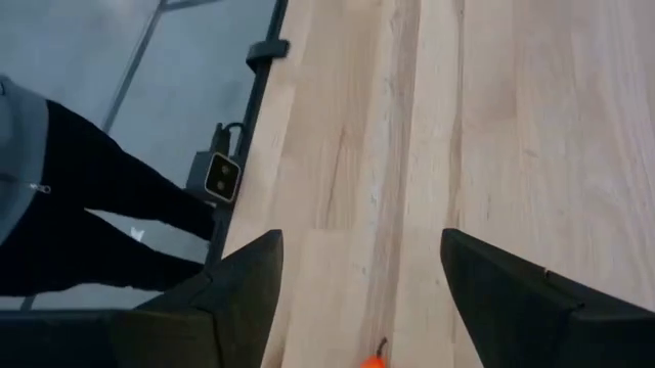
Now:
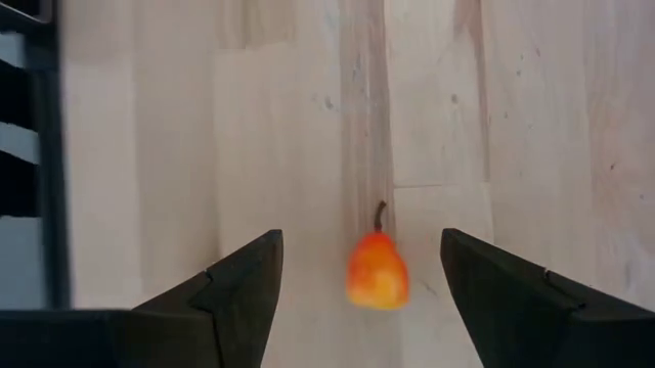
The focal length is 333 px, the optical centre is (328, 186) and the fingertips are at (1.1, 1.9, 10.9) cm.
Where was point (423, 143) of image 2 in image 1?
[415, 306]
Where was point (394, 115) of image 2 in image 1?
[400, 284]
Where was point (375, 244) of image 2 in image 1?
[374, 365]
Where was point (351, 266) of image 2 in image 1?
out of view
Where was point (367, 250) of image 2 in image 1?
[366, 367]
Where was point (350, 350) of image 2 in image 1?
out of view
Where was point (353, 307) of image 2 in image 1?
out of view
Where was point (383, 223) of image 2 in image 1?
[383, 352]
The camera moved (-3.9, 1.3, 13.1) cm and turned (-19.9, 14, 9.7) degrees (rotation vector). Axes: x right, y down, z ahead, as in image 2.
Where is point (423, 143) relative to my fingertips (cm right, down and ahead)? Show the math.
In image 1: (415, 306)
Lens distortion: small
Corrected for the turn = (415, 306) rotated by (19.9, -14, -9.7) degrees = (337, 175)
Disparity in x = 337 - 423 = -86 px
Pixels from centre = 337 - 328 = 9 px
Depth = (focal length * move right - pixels from centre * move ahead) / disparity = (333 * (-3.9) - 9 * 13.1) / (-86) = (-1298.7 - 117.9) / (-86) = -1416.6 / (-86) = 16.5 cm
Right of the camera = (x - centre x) * depth / focal length = (423 - 328) * 16.5 / 333 = 4.7 cm
Down from the camera = (y - centre y) * depth / focal length = (143 - 186) * 16.5 / 333 = -2.1 cm
Offset = (right, down, depth) - fingertips = (4.7, -2.1, 16.5) - (1.1, 1.9, 10.9) = (3.6, -4.0, 5.6) cm
Between the fingers? no
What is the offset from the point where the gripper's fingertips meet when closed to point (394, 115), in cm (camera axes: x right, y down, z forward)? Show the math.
In image 1: (400, 284)
Lens distortion: small
Corrected for the turn = (400, 284) rotated by (19.9, -14, -9.7) degrees = (321, 159)
Disparity in x = 321 - 394 = -73 px
Pixels from centre = 321 - 328 = -7 px
Depth = (focal length * move right - pixels from centre * move ahead) / disparity = (333 * (-3.9) - (-7) * 13.1) / (-73) = (-1298.7 - (-91.7)) / (-73) = -1207 / (-73) = 16.5 cm
Right of the camera = (x - centre x) * depth / focal length = (394 - 328) * 16.5 / 333 = 3.3 cm
Down from the camera = (y - centre y) * depth / focal length = (115 - 186) * 16.5 / 333 = -3.5 cm
Offset = (right, down, depth) - fingertips = (3.3, -3.5, 16.5) - (1.1, 1.9, 10.9) = (2.2, -5.4, 5.6) cm
Between the fingers? no
